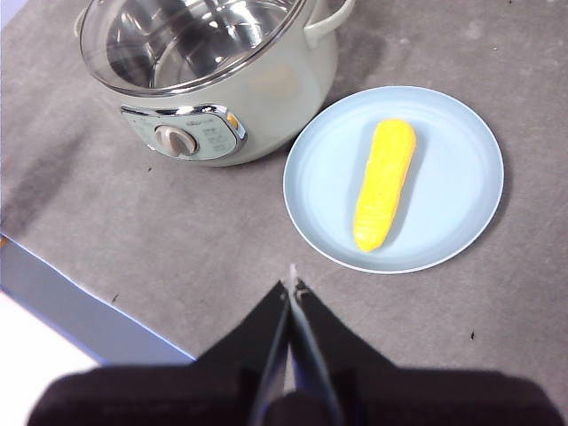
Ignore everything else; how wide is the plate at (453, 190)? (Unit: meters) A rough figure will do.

Around 0.20 meters across.

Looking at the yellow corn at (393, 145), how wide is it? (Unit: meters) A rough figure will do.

Roughly 0.03 meters.

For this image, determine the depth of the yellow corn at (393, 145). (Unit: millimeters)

Looks like 368 millimeters.

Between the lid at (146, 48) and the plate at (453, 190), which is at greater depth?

Farther: the lid

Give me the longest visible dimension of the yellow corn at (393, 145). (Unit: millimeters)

It's 128 millimeters long.

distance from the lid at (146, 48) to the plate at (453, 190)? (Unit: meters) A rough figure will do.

Around 0.36 meters, point to point.

